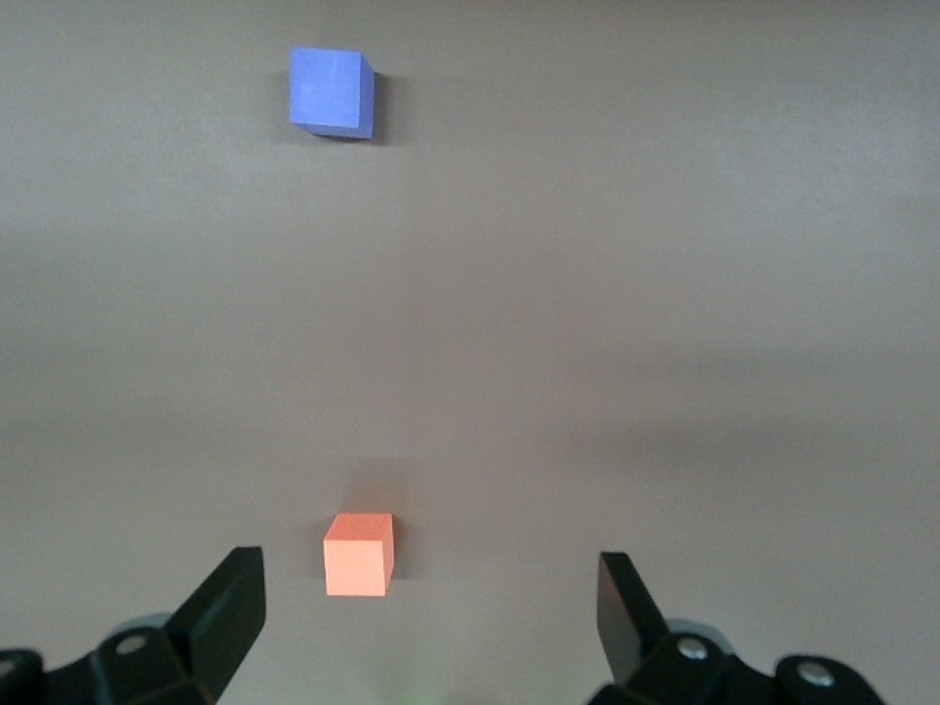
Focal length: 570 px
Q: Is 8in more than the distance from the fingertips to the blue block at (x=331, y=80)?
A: no
